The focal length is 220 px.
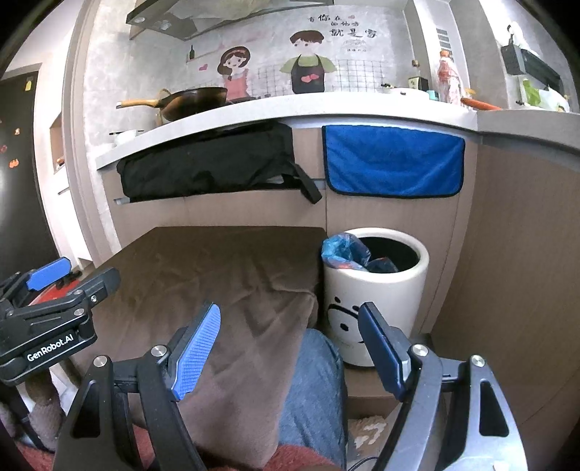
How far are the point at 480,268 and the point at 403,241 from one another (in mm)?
227

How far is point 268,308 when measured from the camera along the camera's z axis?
32.1cm

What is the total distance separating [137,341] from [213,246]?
309mm

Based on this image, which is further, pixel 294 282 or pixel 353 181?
pixel 353 181

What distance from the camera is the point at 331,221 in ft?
1.859

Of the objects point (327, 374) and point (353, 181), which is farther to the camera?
point (353, 181)

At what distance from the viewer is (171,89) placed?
975 mm

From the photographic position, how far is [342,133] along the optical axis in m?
0.451

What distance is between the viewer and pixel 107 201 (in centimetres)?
74.5

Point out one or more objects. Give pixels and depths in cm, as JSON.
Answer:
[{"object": "bin", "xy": [377, 290], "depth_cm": 35.7}, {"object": "blue trash", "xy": [344, 250], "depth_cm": 52.1}]

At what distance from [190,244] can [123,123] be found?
825 mm

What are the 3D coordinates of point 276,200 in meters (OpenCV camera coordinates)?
(-0.035, -0.119, 0.579)

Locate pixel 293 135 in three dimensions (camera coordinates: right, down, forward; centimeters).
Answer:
(1.0, -26.3, 49.0)

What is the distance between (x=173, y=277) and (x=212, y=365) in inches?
9.43

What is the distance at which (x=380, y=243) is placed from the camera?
531mm

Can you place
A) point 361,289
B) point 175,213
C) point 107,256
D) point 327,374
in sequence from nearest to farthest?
point 327,374, point 361,289, point 175,213, point 107,256

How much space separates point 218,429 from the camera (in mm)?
155

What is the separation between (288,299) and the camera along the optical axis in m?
0.338
